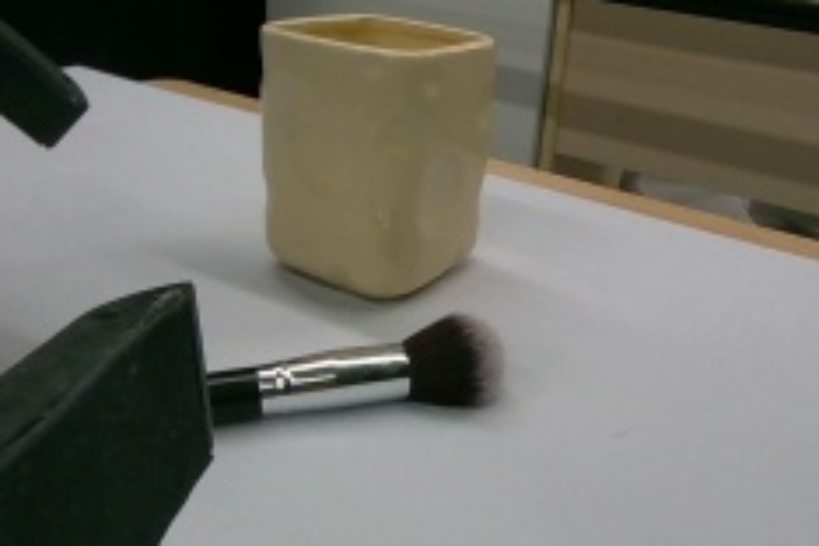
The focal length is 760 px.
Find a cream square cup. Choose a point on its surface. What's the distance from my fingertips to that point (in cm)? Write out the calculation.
Where the fingertips would meet: pixel (555, 320), depth: about 11.2 cm
Cream square cup: pixel (376, 89), depth: about 29.3 cm
Forward = object depth - fingertip depth = 29.3 - 11.2 = 18.1 cm
Right of the fingertips: about -5.4 cm
Down from the fingertips: about -7.6 cm
Distance = sqrt(forward^2 + right^2 + down^2) = sqrt(18.1^2 + (-5.4)^2 + (-7.6)^2) = 20.4 cm
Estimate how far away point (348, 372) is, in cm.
26.4
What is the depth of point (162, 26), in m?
1.588
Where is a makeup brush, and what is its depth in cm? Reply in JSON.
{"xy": [439, 369], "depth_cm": 27.0}
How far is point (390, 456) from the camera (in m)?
0.247
